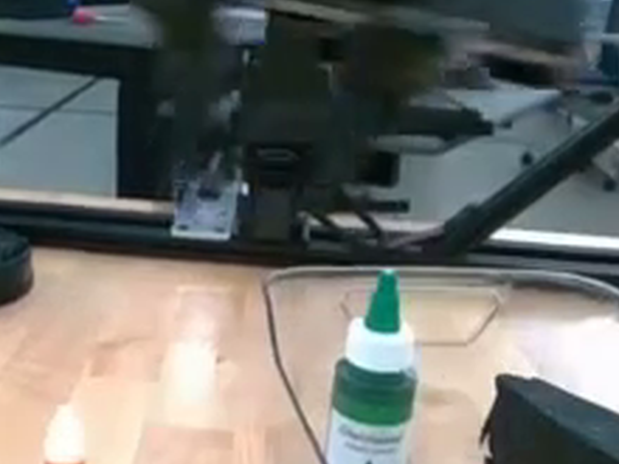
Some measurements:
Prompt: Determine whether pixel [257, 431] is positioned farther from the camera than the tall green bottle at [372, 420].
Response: yes

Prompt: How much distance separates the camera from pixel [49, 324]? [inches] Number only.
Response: 24.1

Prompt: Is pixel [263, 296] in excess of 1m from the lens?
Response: no

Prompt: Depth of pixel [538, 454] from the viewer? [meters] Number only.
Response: 0.099

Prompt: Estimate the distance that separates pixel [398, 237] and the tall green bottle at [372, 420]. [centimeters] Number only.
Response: 42.6

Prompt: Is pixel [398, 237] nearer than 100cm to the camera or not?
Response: yes

